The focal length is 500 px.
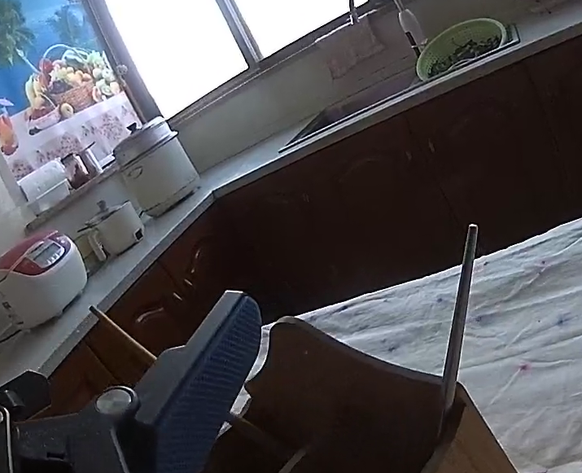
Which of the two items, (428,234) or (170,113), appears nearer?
(428,234)

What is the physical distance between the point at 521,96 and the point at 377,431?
1.166 meters

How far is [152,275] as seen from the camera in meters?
1.383

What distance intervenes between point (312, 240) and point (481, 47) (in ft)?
2.664

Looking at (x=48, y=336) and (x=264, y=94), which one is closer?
(x=48, y=336)

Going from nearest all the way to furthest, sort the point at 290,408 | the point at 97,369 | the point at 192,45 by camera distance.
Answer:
the point at 290,408
the point at 97,369
the point at 192,45

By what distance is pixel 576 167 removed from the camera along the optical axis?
3.887ft

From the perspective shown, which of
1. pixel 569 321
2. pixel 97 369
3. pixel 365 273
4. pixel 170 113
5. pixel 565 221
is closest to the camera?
pixel 569 321

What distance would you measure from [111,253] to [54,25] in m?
1.275

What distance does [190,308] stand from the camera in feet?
4.786

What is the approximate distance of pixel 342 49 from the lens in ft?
5.960

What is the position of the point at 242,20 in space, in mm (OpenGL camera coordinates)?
(-262, 954, -2139)

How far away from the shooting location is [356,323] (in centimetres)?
56.0

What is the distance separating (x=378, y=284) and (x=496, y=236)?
42.3 cm

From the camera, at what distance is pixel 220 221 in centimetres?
168.0

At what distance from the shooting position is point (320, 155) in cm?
146.1

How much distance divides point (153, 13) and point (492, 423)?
246.5 centimetres

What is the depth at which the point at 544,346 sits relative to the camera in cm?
35.8

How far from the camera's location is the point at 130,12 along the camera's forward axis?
2.338 m

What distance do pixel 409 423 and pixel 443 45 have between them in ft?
5.010

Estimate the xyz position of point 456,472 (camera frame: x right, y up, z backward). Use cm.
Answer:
(5.9, -9.7, -17.8)

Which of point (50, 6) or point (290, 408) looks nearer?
point (290, 408)

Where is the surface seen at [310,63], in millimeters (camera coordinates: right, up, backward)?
(61, 679, -1920)
